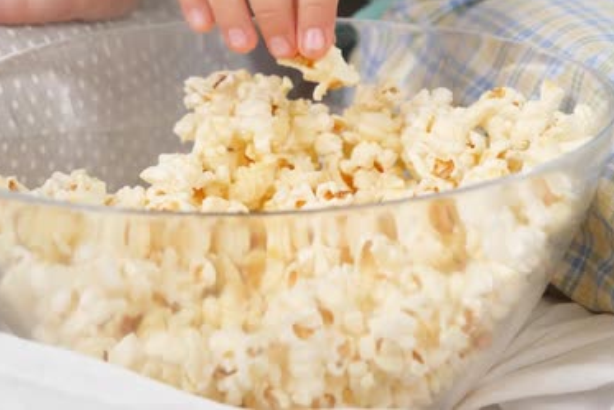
Would you say the popcorn at <325, 71> or point <209, 275> is farther from the camera?
=> popcorn at <325, 71>
Estimate, in the real 3D scene, the distance from point <209, 275> to the popcorn at <325, 71>. I need it in meters. A rough figure will do.
=> 0.13
What is the depth value of point <63, 153>? I need it in meters. A rough figure will do.
=> 0.69
Could you tell me how far apart point <63, 153> and point <517, 149> really are? I need it in meters. A rough figure will do.
=> 0.18
